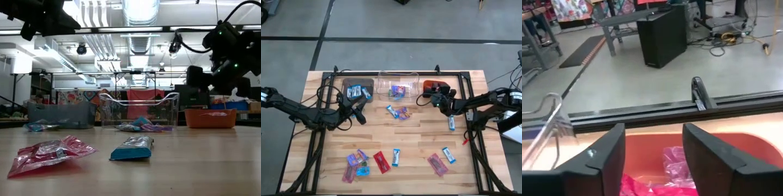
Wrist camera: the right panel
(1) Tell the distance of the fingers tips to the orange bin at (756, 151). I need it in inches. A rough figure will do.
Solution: 4 inches.
